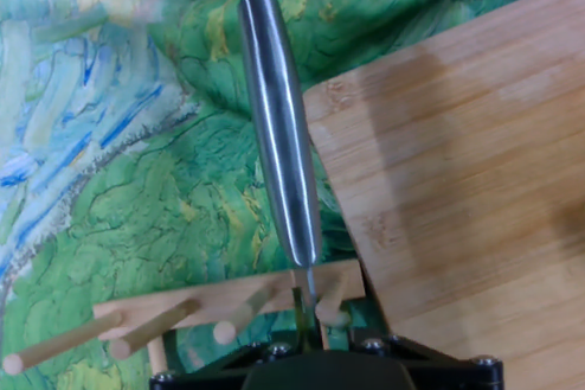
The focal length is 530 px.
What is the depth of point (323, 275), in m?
0.297
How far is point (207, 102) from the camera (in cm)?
31.5
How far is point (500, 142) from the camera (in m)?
0.292
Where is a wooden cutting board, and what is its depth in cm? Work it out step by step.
Pixel: (488, 127)
Edges: (505, 7), (505, 362)
Size in pixels = 362 - 7 = 355 px
Actual size ≈ 19.3 cm
Distance = focal length · actual size / size in pixels = 530 · 19.3 / 355 = 28.8 cm
